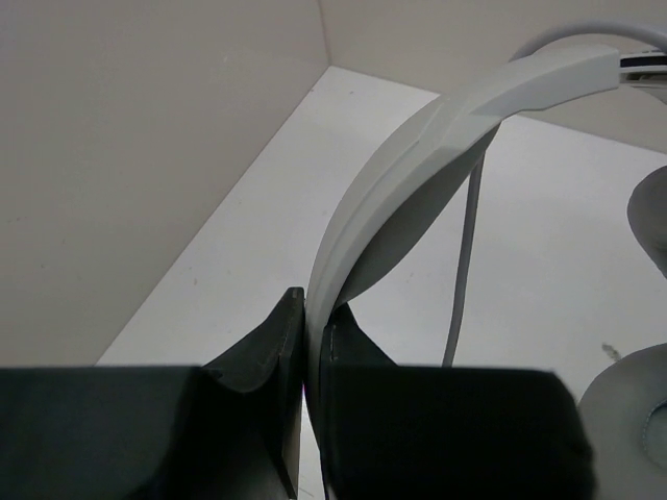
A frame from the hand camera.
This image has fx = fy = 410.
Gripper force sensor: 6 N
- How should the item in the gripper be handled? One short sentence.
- Hold it gently by the band and avoid bending it or pulling on its thin cord.
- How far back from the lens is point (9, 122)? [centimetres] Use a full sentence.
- The camera depth at point (9, 122) is 33.4 centimeters.
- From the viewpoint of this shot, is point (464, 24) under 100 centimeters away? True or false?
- true
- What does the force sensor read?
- 6 N
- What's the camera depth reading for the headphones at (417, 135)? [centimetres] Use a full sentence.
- The headphones at (417, 135) lie at roughly 9.9 centimeters from the camera.
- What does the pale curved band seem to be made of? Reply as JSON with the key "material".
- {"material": "plastic"}
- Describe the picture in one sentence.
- A dark gripper holds the curved band of what looks like a pair of white and grey headphones above a plain white surface with pale walls around it.
